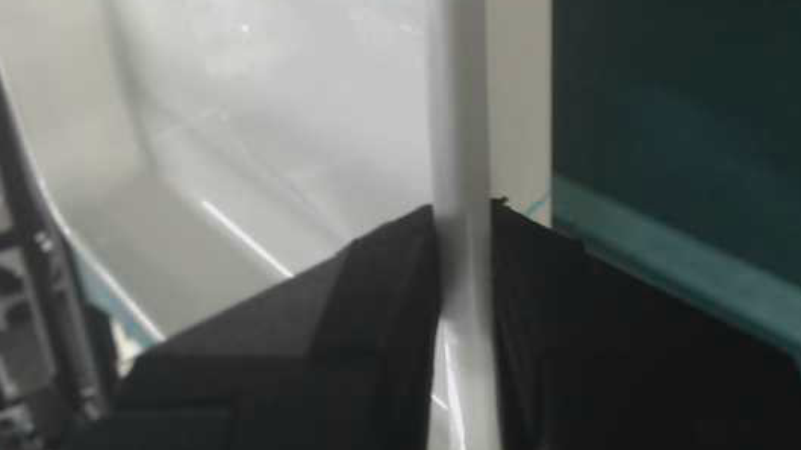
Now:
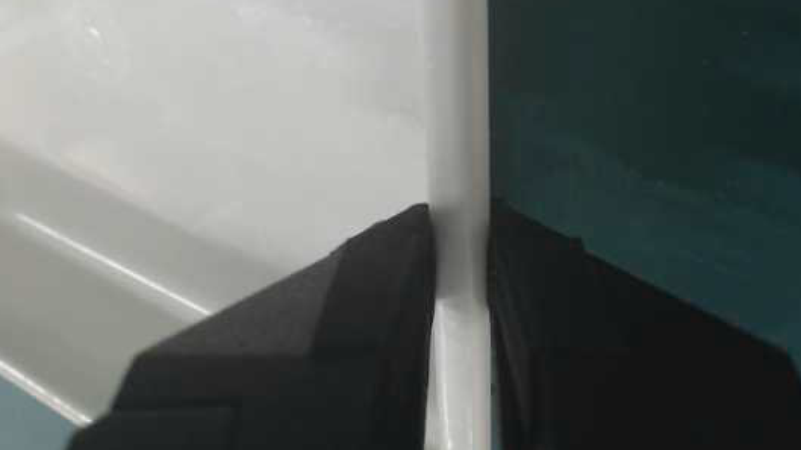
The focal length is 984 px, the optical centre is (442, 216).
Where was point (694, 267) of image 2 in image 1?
out of view
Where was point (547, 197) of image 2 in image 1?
[716, 32]
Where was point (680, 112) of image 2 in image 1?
out of view
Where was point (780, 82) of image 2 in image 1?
out of view
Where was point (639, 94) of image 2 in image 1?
out of view
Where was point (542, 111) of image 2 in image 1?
out of view
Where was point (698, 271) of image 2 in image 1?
out of view
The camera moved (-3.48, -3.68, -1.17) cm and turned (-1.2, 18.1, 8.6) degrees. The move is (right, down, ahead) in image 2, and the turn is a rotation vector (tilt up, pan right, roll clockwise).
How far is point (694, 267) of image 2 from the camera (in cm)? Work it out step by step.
In image 1: out of view, so can't triangulate
Depth by eye: about 18.5 cm
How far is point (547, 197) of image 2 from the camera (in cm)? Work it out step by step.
In image 1: (716, 32)
Lens distortion: small
Without the rotation = (716, 32) rotated by (1.2, -18.1, -8.6) degrees = (369, 2)
Shift in y = 2 - 197 = -195 px
Pixels from centre = 2 - 216 = -214 px
Depth = (focal length * move down - pixels from centre * move ahead) / shift = (984 * (-3.68) - (-214) * (-1.17)) / (-195) = (-3621.12 - 250.38) / (-195) = -3871.5 / (-195) = 19.9 cm
